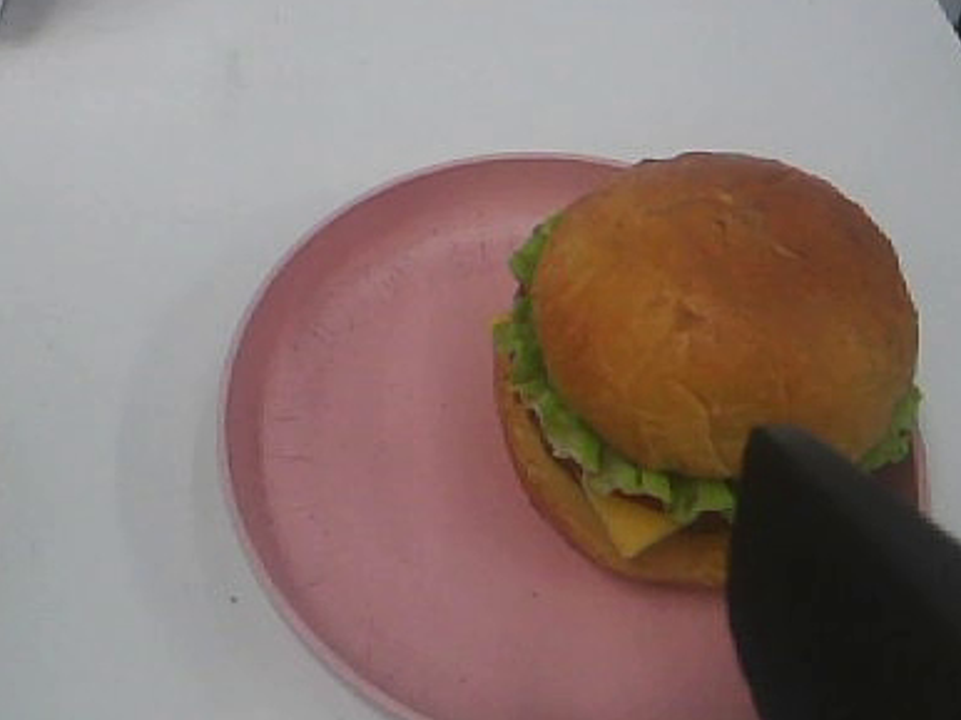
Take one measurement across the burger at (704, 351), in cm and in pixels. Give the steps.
Real size ≈ 12.1 cm
Edge pixels: (522, 478), (880, 231)
Size in the image = sqrt((880 - 522)^2 + (478 - 231)^2) = 435 px
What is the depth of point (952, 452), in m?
0.395
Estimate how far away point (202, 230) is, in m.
0.464
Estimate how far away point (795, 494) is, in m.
0.104
